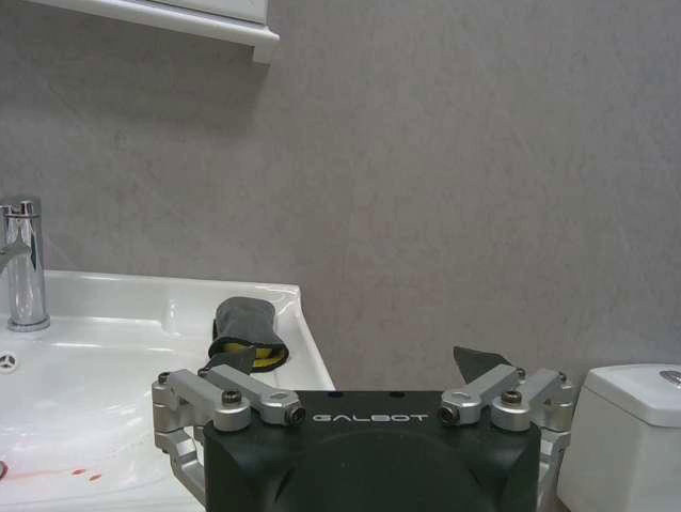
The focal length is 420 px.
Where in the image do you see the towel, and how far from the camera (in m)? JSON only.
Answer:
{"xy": [248, 331], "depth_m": 0.568}

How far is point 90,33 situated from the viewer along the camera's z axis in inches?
23.33

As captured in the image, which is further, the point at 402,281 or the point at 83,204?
the point at 402,281

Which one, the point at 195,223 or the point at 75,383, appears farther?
the point at 195,223

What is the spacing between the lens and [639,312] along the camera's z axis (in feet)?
3.071

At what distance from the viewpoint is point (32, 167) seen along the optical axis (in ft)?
2.001

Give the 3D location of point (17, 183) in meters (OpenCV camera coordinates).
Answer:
(-0.484, -0.109, 0.610)

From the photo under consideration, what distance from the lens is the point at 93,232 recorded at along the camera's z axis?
650mm

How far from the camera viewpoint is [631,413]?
0.813m

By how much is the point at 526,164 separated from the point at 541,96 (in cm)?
12.5

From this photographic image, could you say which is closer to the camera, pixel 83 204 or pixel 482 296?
pixel 83 204

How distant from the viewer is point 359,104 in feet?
2.319

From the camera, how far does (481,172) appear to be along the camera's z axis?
0.784 meters

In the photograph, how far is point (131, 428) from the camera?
0.539 meters

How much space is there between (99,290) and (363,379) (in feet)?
1.642

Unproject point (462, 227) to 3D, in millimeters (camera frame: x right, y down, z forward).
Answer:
(234, -56, 800)

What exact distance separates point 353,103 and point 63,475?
2.181ft

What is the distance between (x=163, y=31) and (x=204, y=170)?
210mm
